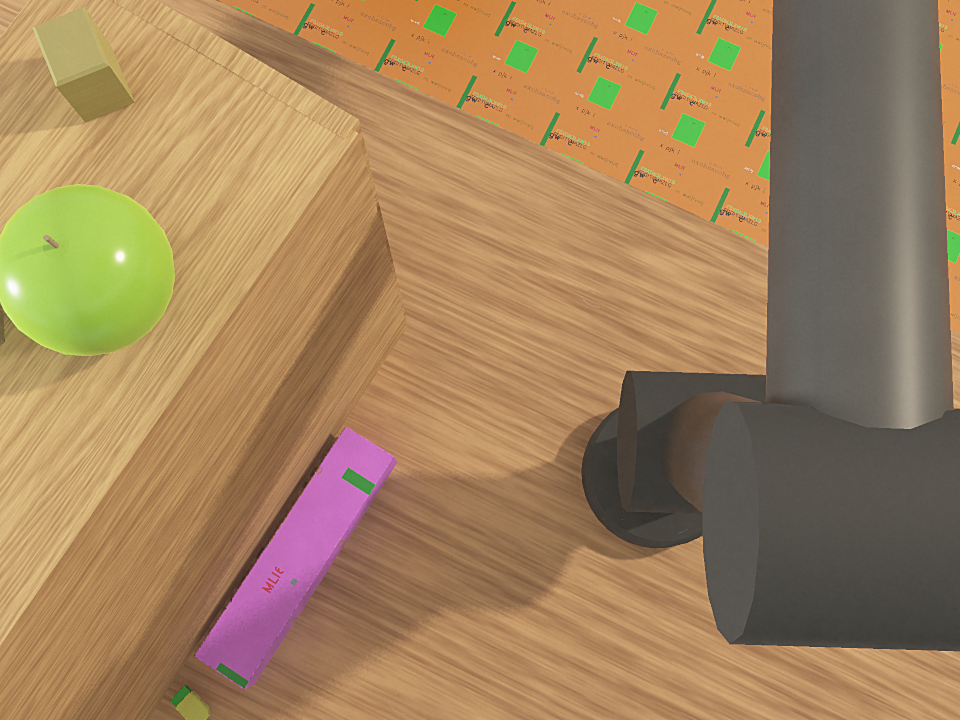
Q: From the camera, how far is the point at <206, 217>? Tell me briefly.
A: Roughly 506 millimeters.
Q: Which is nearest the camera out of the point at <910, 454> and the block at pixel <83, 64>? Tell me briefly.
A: Going with the point at <910, 454>.
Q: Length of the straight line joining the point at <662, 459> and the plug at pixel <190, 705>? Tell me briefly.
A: 432 millimeters or so.
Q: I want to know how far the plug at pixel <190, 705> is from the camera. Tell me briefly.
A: Close to 817 millimeters.
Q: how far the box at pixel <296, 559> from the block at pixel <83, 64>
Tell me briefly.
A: Looks like 441 millimeters.
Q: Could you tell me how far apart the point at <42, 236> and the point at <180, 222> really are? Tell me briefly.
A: approx 83 millimeters
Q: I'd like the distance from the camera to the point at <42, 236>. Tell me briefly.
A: It's 432 millimeters away.
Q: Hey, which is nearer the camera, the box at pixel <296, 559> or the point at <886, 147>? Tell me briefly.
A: The point at <886, 147> is the nearer one.
